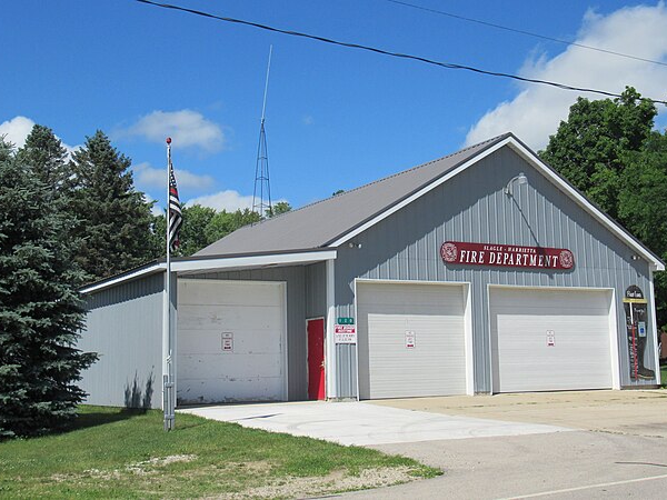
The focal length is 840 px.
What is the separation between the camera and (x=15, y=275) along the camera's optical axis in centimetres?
1599

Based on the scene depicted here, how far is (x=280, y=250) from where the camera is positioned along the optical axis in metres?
20.7

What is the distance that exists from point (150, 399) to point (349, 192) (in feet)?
37.1

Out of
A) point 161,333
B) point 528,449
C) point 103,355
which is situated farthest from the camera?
point 103,355

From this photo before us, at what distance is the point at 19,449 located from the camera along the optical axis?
13923mm

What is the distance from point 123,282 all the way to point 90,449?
9416 mm

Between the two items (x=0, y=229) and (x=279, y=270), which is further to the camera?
(x=279, y=270)

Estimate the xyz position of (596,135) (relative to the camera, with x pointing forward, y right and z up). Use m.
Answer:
(45.27, 14.38, 6.29)

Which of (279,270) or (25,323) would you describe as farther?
(279,270)

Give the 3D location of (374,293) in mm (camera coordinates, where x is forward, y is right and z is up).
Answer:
(21712, 1058, -1142)

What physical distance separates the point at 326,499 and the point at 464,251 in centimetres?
1479

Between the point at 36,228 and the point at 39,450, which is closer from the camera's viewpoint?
the point at 39,450

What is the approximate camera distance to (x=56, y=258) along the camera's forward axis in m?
16.7

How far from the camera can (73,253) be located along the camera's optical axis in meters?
17.3

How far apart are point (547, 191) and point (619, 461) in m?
15.3

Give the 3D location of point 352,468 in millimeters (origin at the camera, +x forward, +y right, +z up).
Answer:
(10482, 245, -2741)

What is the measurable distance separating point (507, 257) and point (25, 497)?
658 inches

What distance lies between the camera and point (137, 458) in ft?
39.1

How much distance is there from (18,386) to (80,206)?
3649cm

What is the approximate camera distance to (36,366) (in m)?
16.1

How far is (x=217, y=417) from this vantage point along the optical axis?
672 inches

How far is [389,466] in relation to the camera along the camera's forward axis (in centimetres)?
1056

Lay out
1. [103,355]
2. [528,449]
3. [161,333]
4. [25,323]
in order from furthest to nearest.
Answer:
[103,355] → [161,333] → [25,323] → [528,449]
